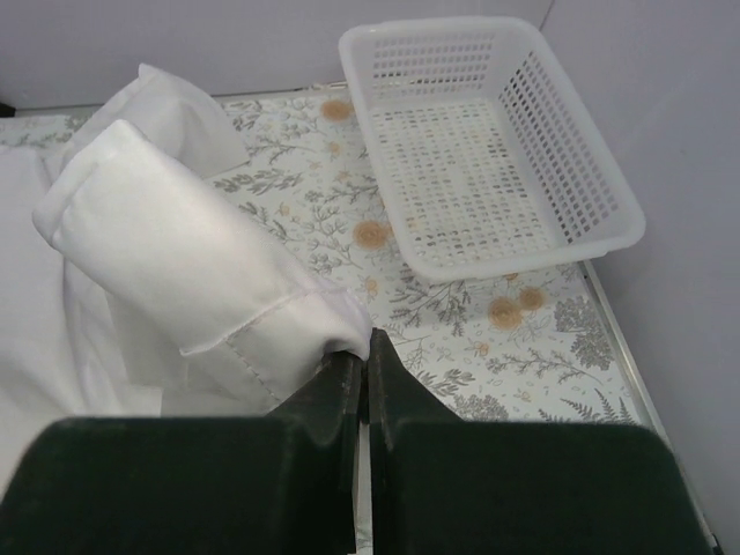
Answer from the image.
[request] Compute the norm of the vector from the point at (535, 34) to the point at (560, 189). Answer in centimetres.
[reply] 20.4
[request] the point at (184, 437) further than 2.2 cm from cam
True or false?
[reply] True
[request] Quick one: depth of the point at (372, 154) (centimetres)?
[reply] 46.8
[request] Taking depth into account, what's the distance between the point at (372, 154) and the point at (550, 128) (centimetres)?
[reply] 25.2
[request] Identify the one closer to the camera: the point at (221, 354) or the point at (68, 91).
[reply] point at (221, 354)
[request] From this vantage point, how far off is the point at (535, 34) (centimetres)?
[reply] 57.5
